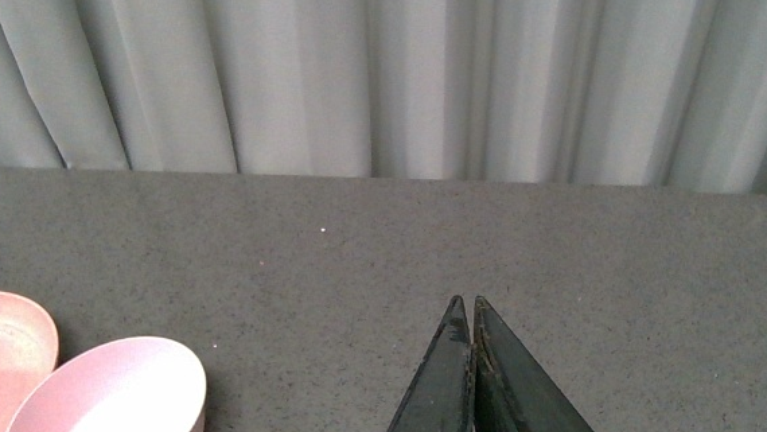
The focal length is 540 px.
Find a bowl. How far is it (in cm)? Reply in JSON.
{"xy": [109, 431], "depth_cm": 37.9}
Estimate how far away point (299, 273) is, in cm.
53.3
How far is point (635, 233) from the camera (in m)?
0.590
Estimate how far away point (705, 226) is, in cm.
60.0
